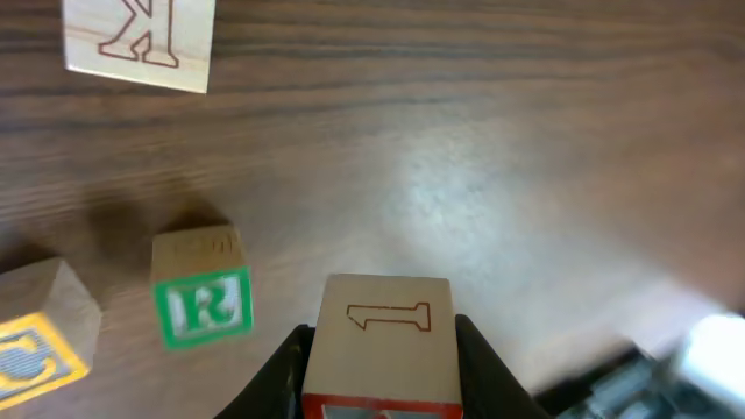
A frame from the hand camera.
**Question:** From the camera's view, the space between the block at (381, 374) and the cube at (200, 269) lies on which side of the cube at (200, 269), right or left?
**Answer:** Right.

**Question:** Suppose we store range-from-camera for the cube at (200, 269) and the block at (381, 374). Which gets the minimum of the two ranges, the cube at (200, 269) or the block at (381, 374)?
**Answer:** The block.

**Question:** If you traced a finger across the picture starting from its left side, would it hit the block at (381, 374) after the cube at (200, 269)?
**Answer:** Yes.

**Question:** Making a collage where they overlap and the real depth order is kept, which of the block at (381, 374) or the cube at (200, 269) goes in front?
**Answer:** The block.

